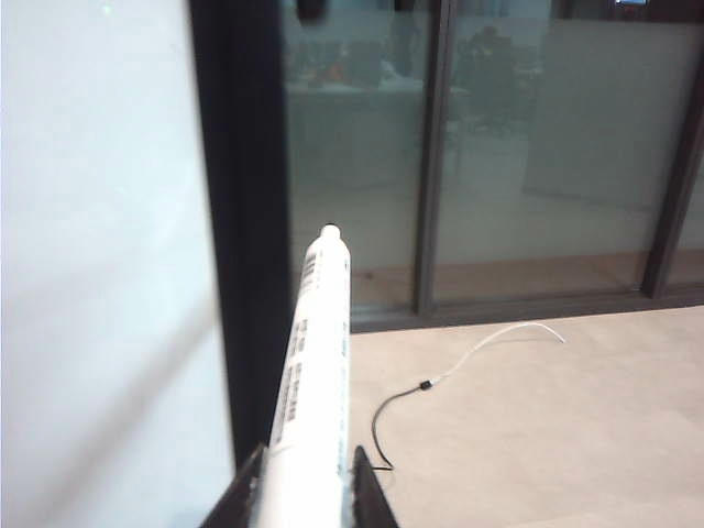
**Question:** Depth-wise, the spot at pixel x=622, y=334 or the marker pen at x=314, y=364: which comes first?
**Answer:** marker pen at x=314, y=364

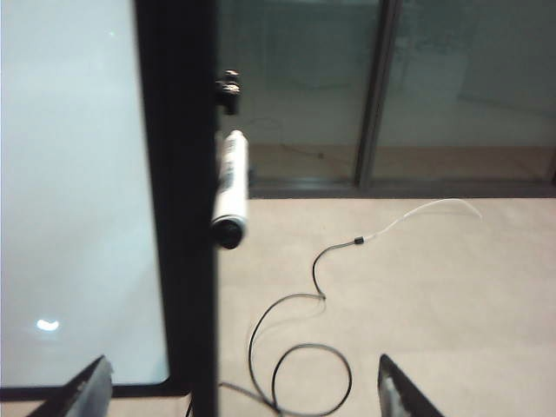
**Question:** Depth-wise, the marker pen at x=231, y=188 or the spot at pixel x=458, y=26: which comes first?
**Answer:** marker pen at x=231, y=188

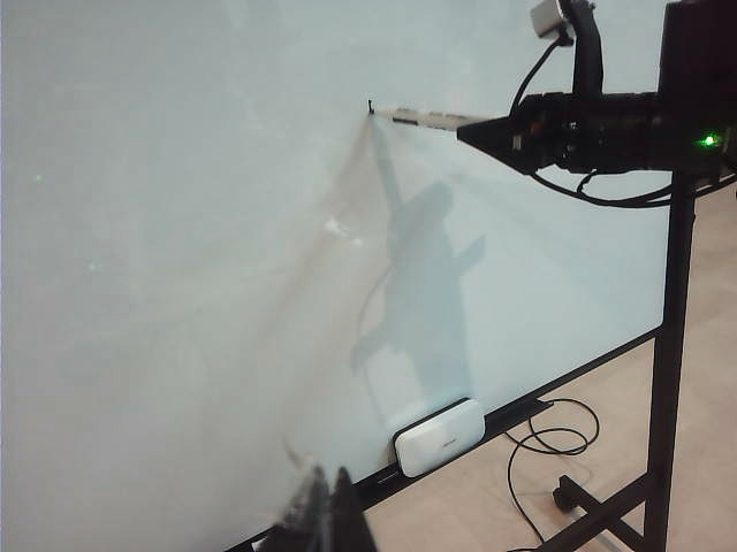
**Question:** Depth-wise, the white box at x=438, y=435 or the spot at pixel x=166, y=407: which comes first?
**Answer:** spot at pixel x=166, y=407

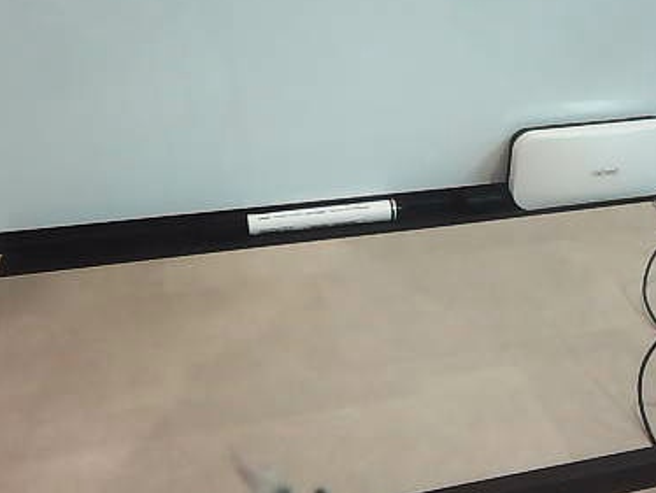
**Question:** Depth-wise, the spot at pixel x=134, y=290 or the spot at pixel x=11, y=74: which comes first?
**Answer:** spot at pixel x=11, y=74

